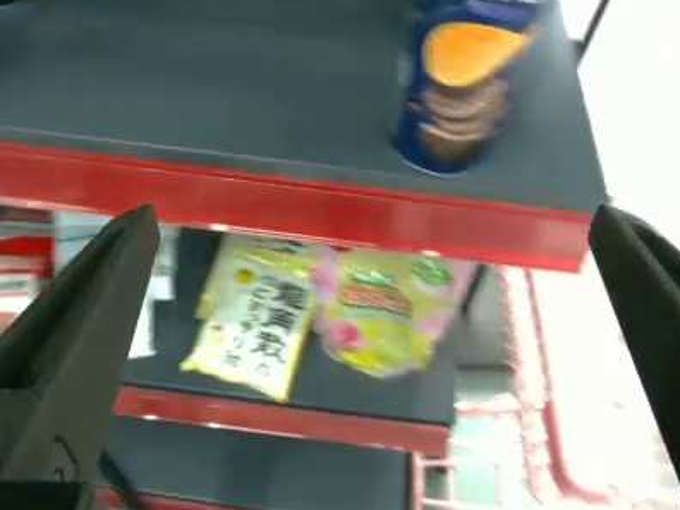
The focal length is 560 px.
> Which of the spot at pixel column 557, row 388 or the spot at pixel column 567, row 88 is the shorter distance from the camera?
spot at pixel column 567, row 88
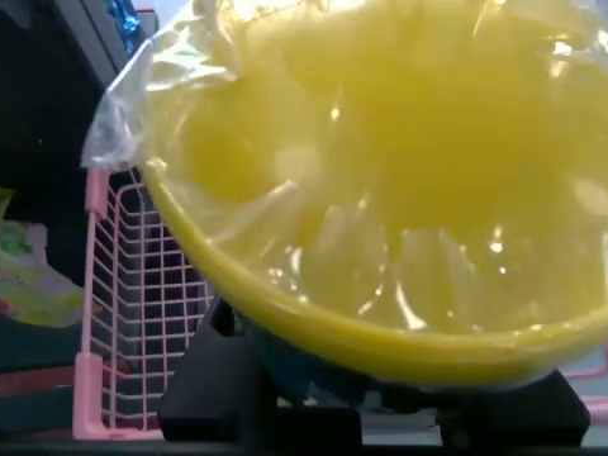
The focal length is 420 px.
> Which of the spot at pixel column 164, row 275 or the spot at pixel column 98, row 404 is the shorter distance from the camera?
spot at pixel column 98, row 404
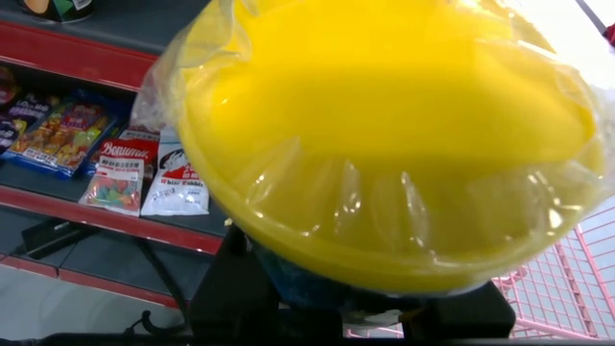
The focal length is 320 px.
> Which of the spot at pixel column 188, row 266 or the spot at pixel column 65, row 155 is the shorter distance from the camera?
spot at pixel column 65, row 155
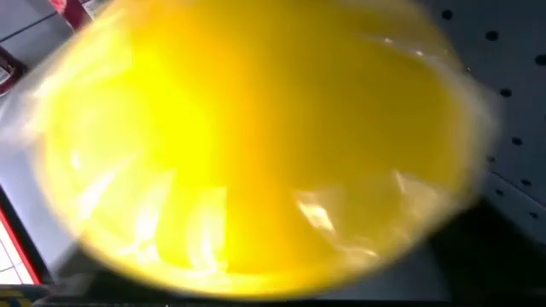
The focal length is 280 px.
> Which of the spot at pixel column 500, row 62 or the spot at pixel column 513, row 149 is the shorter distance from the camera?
spot at pixel column 500, row 62
